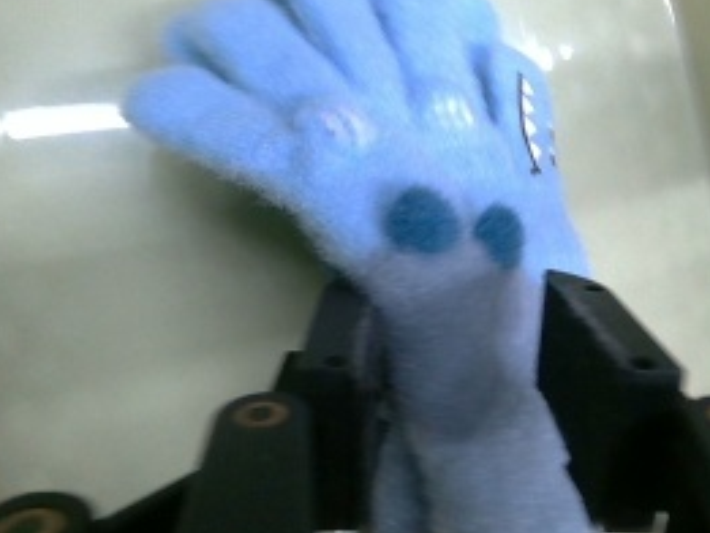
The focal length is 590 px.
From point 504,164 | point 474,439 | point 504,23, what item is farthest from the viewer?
point 504,23

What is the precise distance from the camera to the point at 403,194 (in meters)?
0.097

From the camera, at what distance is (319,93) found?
119 millimetres

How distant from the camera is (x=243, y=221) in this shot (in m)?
0.137

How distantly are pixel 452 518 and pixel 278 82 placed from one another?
87 mm

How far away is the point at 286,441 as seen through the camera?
0.207 ft

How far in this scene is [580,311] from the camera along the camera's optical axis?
81 mm

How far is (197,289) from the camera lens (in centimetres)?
13.4

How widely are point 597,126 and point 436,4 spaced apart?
2.41 inches

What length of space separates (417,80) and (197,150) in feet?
0.157

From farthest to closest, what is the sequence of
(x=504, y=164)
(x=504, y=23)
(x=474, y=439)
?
(x=504, y=23) > (x=504, y=164) > (x=474, y=439)

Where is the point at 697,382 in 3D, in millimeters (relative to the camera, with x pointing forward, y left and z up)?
(163, -100, -34)

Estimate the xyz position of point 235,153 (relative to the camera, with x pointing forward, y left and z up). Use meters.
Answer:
(0.113, 0.022, 0.021)

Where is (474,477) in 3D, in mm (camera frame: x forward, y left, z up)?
(91, -19, -33)

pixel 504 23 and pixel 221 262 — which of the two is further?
pixel 504 23

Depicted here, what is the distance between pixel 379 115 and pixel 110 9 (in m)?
0.065

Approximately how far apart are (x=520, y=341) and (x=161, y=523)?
2.38 inches

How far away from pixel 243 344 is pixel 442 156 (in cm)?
6.1

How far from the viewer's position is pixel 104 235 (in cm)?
13.0

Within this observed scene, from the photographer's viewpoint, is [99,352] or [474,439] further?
[99,352]

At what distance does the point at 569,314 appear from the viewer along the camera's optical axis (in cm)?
8.3

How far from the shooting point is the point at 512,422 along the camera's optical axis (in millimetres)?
94

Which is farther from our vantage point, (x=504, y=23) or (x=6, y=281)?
(x=504, y=23)
